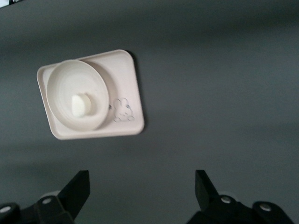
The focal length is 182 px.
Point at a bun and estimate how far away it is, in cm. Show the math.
Location: (80, 105)
Edges: (81, 94), (81, 117)
Apparent size = 117 - 94 = 23 px
True size: about 6.2 cm
Distance = focal length * true size / apparent size = 182 * 6.2 / 23 = 49.1 cm
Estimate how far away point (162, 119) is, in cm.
46.2
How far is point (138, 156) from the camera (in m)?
0.505
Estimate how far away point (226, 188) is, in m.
0.462
